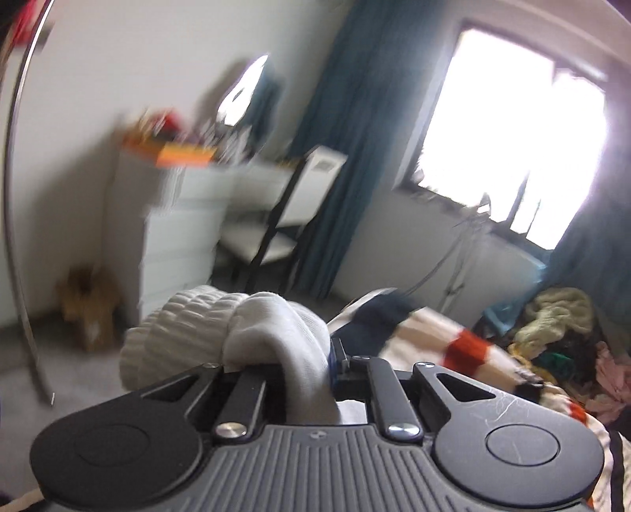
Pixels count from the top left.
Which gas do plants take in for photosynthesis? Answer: Carbon dioxide
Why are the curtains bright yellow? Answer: The curtains aren't yellow; they are blue.
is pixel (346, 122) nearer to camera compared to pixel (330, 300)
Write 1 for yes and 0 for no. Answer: 1
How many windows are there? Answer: There is one window.
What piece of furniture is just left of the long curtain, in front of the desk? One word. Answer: Chair
